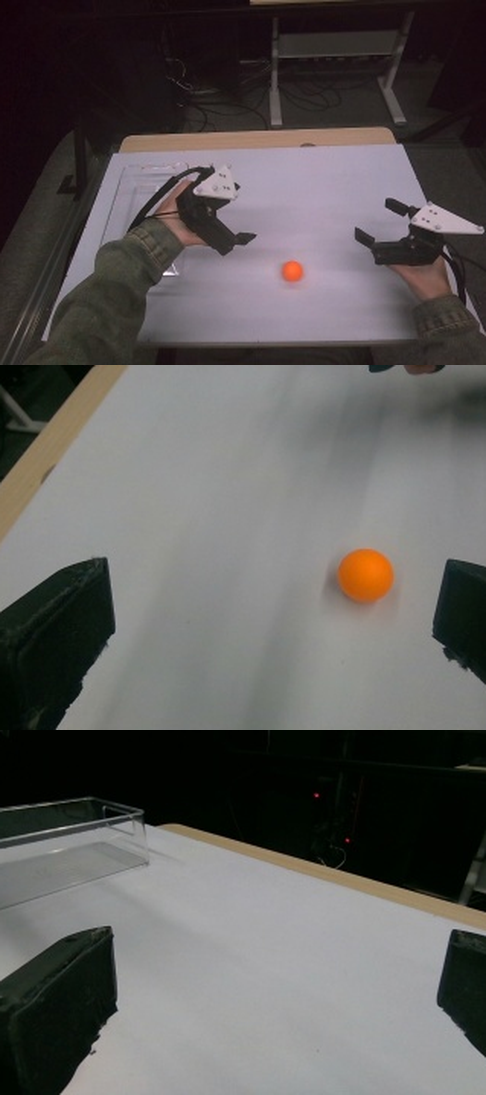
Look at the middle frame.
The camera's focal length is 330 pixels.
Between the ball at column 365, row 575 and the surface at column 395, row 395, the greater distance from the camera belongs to the surface at column 395, row 395.
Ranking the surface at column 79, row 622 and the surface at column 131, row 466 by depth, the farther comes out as the surface at column 131, row 466.
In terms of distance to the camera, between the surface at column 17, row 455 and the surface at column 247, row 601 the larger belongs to the surface at column 17, row 455.
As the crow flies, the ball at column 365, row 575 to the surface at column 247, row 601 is 9.7 cm.
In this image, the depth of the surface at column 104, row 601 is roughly 7.9 cm.
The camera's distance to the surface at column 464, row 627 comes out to 8.0 cm.
